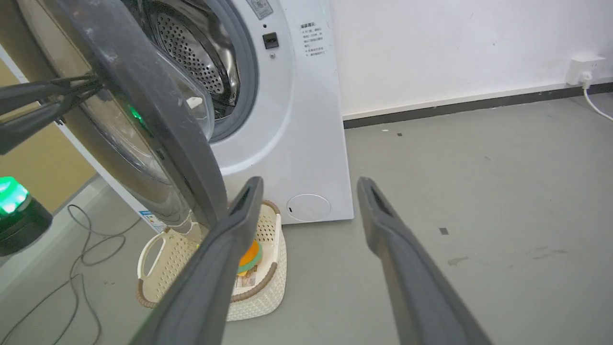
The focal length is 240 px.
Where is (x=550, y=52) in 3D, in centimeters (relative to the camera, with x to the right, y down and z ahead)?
(88.0, -42.8, 79.4)

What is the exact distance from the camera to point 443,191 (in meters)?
0.681

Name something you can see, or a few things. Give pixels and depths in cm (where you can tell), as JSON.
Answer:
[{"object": "door", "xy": [158, 120]}, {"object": "wall socket", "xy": [582, 67]}, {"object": "cream perforated basket", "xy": [258, 297], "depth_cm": 42.5}, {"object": "steel drum", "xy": [191, 43], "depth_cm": 73.9}, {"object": "machine", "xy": [296, 120], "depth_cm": 44.9}]

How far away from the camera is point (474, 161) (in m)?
0.744

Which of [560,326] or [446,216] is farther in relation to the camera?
[446,216]

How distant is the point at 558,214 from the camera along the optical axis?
547mm

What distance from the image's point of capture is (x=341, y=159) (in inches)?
19.77

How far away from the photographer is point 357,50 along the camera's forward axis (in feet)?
2.734

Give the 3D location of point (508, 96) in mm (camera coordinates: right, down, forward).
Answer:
(799, -293, 897)

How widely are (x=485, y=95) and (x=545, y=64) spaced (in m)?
0.222

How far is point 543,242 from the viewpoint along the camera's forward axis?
50.7cm

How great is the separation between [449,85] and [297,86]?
2.514 feet

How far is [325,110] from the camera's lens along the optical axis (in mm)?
432

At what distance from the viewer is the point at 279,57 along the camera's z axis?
15.50 inches

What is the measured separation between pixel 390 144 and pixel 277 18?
2.188 ft

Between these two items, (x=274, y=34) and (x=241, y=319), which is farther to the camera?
(x=241, y=319)

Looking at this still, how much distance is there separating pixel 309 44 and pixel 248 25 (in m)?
0.102

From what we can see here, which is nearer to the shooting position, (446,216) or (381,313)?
(381,313)
